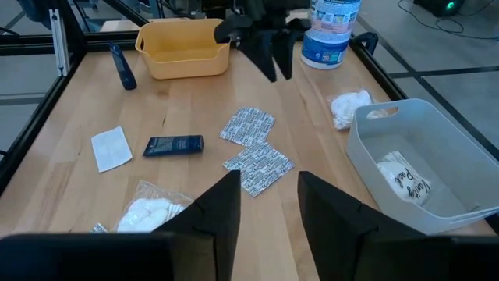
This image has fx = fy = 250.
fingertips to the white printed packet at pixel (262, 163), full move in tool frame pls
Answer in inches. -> right: 0.5, then down: 5.2, then forward: 11.4
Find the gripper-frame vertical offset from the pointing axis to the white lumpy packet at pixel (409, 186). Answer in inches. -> down: 5.5
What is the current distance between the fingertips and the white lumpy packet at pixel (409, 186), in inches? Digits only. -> 13.8
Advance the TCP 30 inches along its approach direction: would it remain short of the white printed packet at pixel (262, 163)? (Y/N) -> N
